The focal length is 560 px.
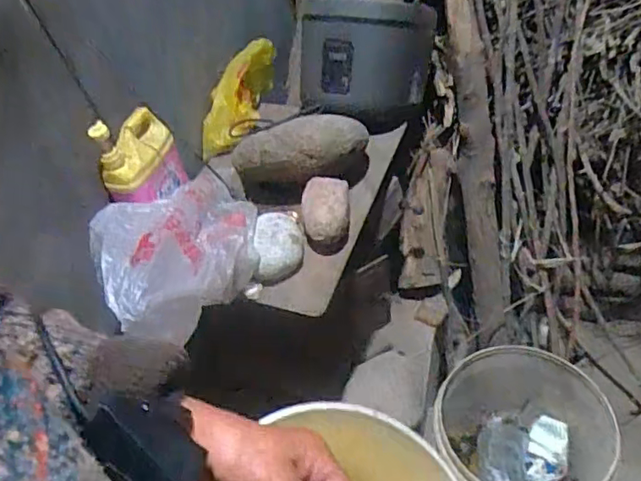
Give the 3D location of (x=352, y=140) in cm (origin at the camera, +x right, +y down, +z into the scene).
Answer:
(5.7, -18.0, 100.2)

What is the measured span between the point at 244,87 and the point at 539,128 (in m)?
0.728

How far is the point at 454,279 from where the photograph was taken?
4.695ft

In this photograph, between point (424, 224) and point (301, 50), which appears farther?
point (424, 224)

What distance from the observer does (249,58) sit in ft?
4.078

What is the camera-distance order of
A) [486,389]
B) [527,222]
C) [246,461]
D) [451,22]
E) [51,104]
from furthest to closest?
[527,222]
[451,22]
[486,389]
[51,104]
[246,461]

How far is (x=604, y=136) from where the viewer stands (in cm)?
134.7

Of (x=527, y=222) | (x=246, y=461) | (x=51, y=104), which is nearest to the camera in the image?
(x=246, y=461)

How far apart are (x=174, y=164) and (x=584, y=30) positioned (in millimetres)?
946

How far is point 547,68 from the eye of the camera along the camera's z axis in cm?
128.7

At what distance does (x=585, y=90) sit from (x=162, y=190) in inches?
39.37

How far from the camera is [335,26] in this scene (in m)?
1.141

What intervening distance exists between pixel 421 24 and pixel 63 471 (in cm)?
117.3

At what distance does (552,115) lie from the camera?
1.349m

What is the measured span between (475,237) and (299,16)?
0.697 meters

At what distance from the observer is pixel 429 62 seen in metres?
1.265

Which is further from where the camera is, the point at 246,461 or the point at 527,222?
the point at 527,222

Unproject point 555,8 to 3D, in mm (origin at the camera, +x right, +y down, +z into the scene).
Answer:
(531, -525, 1247)

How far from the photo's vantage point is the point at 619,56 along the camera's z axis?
126.7cm

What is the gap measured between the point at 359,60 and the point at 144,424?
103.0 cm

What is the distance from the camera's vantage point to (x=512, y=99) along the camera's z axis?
4.148ft

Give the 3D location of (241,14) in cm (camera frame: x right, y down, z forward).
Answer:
(-17.7, -50.3, 122.5)

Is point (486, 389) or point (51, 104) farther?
point (486, 389)
